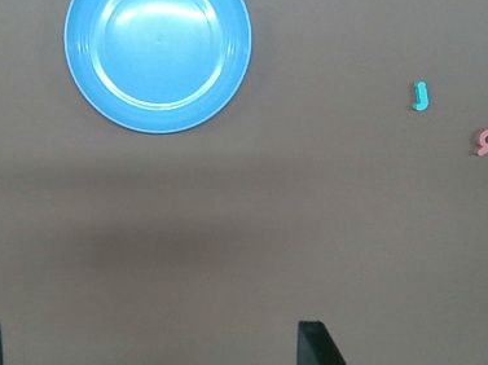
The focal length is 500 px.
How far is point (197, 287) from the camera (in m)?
0.60
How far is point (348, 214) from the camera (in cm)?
59.8
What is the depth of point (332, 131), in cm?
58.1
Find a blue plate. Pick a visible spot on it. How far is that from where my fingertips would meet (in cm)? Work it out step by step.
Where the fingertips would meet: pixel (151, 332), depth ≈ 16.4 cm
Blue plate: pixel (157, 33), depth ≈ 54.5 cm
Forward = object depth − fingertip depth = 54.5 − 16.4 = 38.1 cm
Right of the fingertips ≈ -1.7 cm
Down from the fingertips ≈ -18.1 cm
Straight-line distance = √(forward² + right² + down²) = √(38.1² + (-1.7)² + (-18.1)²) = 42.2 cm
